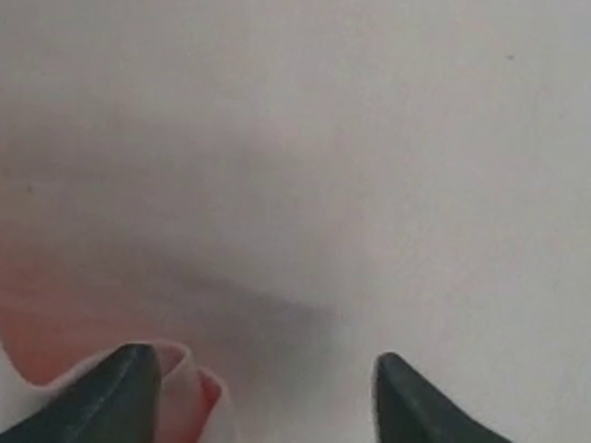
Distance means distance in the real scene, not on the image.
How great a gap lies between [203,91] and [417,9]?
0.042m

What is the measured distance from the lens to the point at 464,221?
0.168 m

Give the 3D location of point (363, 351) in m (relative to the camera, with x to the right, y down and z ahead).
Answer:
(0.014, 0.026, 0.170)

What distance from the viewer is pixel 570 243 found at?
0.572 feet

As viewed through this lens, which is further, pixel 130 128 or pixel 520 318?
pixel 520 318

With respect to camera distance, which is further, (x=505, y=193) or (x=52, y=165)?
(x=505, y=193)

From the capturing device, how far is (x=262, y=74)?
0.153m

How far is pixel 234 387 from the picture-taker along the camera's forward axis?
0.166 metres

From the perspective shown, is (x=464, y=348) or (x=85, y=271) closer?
(x=85, y=271)

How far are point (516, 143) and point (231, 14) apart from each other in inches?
2.38

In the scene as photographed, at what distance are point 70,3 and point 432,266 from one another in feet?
0.274

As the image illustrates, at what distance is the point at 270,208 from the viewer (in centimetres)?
15.9

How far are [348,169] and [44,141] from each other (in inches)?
2.19

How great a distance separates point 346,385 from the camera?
171 mm

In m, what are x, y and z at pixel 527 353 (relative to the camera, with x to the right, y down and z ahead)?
(0.049, 0.028, 0.178)

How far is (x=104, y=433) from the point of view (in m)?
0.107

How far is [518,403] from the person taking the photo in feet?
0.593

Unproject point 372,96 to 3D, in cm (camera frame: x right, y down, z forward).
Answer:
(1.4, -2.3, 15.8)

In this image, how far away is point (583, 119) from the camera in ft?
0.553

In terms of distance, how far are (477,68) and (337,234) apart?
41 millimetres

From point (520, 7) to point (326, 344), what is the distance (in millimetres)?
74
